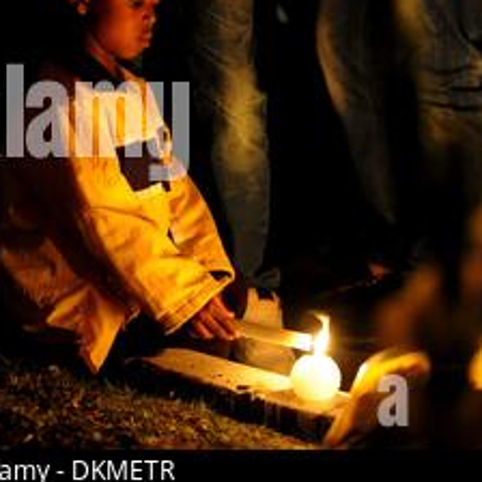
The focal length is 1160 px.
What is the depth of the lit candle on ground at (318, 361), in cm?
341.4
